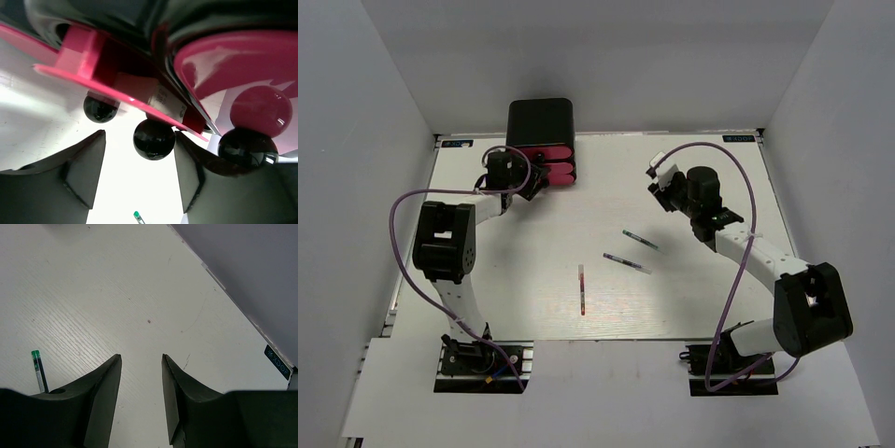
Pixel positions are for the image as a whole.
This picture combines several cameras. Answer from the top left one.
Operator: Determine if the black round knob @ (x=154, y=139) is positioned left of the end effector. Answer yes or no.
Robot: no
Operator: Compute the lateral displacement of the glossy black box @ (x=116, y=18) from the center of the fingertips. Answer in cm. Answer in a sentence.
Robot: Compared with the fingertips, the glossy black box @ (x=116, y=18) sits off to the side by 0.2cm to the left.
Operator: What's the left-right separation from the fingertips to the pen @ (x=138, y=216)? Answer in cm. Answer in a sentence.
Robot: The arm's lateral step to align the jaws with the pen @ (x=138, y=216) is 0.9cm to the left.
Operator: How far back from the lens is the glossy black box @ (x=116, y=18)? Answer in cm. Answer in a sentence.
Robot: Relative to the camera, the glossy black box @ (x=116, y=18) sits at a depth of 4.8cm.
